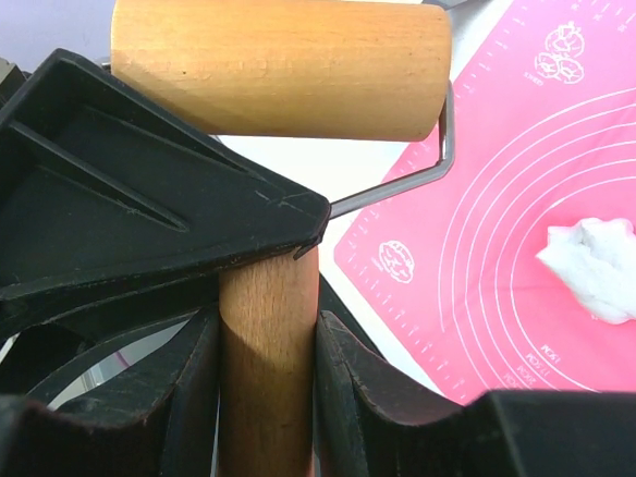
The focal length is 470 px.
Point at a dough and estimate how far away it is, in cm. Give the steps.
Location: (614, 272)
Edge pixels: (590, 311), (632, 227)
Size in the image = sqrt((632 - 590)**2 + (311 - 227)**2) = 94 px
Physical size ~ 5.8 cm
Depth = focal length * physical size / size in the image = 470 * 5.8 / 94 = 29.0 cm
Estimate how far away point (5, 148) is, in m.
0.11
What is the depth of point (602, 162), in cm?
31.8
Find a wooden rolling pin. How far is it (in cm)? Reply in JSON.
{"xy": [261, 68], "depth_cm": 11.8}
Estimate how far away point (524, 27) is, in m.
0.36
